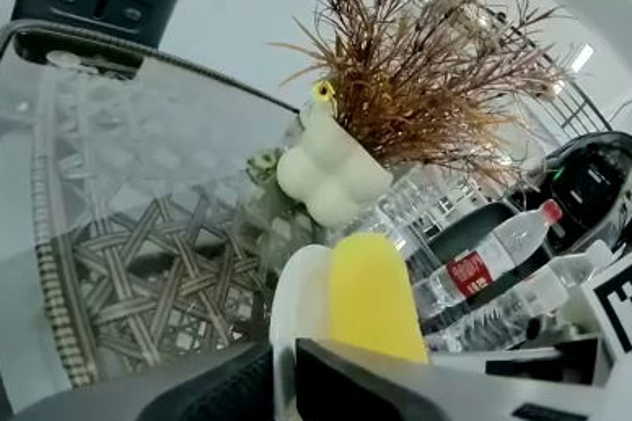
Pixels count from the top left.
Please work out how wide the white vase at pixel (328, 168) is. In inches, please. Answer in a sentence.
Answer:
Side to side, the width of the white vase at pixel (328, 168) is about 3.3 inches.
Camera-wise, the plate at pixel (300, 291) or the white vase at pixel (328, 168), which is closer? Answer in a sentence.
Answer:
For the plate at pixel (300, 291) versus the white vase at pixel (328, 168), closer to the camera is the plate.
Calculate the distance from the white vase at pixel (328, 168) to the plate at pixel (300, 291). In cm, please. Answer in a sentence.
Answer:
In the real scene, the white vase at pixel (328, 168) and the plate at pixel (300, 291) are separated by 11.6 centimeters, point to point.
